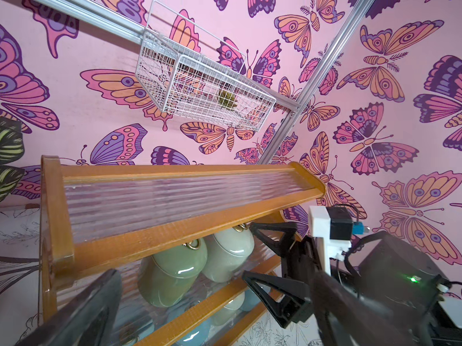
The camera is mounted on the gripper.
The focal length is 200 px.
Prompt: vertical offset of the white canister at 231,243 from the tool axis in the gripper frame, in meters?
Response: Down by 0.129 m

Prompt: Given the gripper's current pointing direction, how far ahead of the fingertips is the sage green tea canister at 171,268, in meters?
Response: 0.086 m

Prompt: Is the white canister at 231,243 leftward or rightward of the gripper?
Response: Right

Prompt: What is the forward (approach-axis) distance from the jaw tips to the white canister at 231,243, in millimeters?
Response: 146 mm

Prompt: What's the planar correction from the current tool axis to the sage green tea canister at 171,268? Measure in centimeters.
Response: Left by 5.1 cm, down by 10.3 cm

